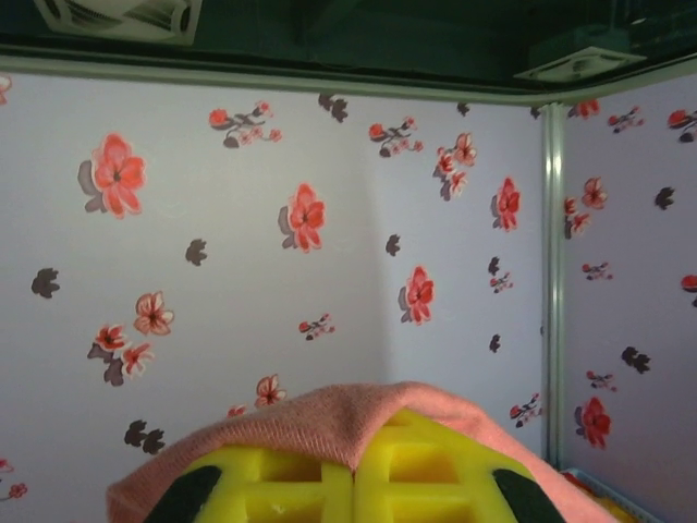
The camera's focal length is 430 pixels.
the cloth at (326, 420) camera distance = 80 mm.
estimated depth of the spot at pixel (423, 230) = 856 mm.
the spot at pixel (269, 118) depth (from camera) = 705 mm.
front-most of the spot at pixel (78, 98), the spot at pixel (264, 360) = The spot at pixel (78, 98).
true distance the cloth at (326, 420) to the spot at pixel (264, 360) = 684 mm.
